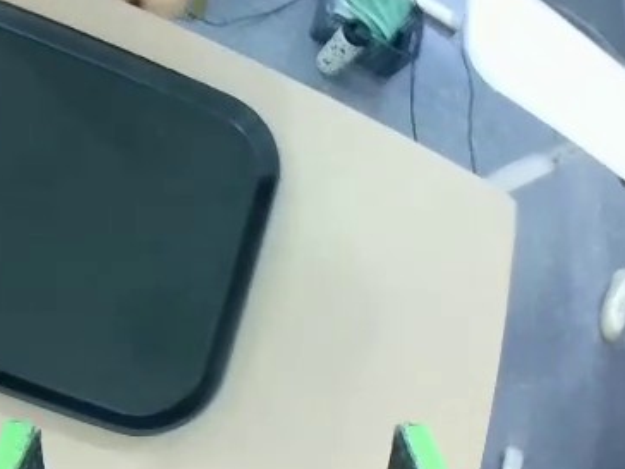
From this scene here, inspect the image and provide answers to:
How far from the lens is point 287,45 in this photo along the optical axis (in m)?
1.65

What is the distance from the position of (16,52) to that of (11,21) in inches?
1.07

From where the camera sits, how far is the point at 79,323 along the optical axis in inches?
15.16

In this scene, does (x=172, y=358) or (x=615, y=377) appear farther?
(x=615, y=377)

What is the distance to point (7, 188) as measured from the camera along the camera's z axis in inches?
15.29

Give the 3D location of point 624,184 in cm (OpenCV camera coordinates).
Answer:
(120.8, -19.3, 218.8)

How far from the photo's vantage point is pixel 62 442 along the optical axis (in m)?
0.36

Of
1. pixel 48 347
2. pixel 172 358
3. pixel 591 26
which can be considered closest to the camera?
pixel 48 347

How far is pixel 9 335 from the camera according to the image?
1.185 feet

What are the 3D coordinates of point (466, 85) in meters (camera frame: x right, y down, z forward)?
(0.496, -0.471, 1.904)

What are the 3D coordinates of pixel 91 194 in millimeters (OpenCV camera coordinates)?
(-154, -28, 414)

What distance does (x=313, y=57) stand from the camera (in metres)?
1.68

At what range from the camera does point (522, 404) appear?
5.423ft

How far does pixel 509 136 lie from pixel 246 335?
1.68 m

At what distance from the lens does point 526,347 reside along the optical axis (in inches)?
67.46

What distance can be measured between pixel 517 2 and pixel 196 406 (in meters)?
0.64

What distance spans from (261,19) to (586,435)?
5.134ft

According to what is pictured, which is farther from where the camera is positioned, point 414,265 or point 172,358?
point 414,265

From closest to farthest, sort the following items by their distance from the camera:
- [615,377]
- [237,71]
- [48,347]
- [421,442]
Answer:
[421,442] → [48,347] → [237,71] → [615,377]

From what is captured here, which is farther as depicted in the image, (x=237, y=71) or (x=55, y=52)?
(x=237, y=71)

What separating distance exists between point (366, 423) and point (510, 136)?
164.5 cm

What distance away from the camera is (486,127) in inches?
74.28

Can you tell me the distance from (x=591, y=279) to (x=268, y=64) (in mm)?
1246
